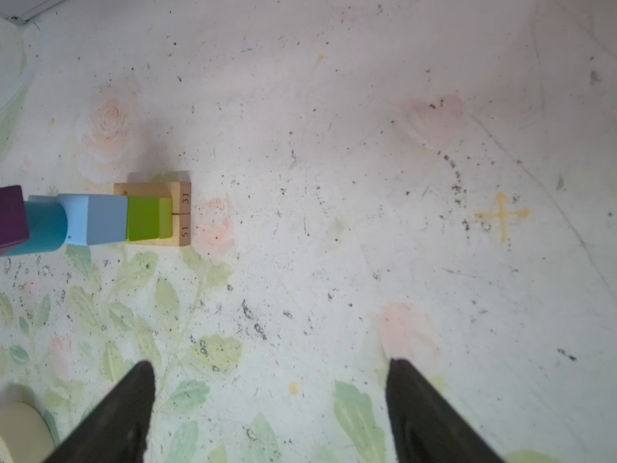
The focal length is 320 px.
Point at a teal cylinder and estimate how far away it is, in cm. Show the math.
Position in the image: (46, 217)
Opposite edges: (32, 201), (37, 252)
Size in the image = sqrt((37 - 32)^2 + (252 - 201)^2) = 51 px
Actual size: about 2.8 cm
Depth = focal length * actual size / size in the image = 320 * 2.8 / 51 = 17.6 cm
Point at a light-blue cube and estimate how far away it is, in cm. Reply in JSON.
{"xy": [97, 213], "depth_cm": 20.0}
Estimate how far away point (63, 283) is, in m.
0.334
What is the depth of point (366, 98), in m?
0.218
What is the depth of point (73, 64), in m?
0.339
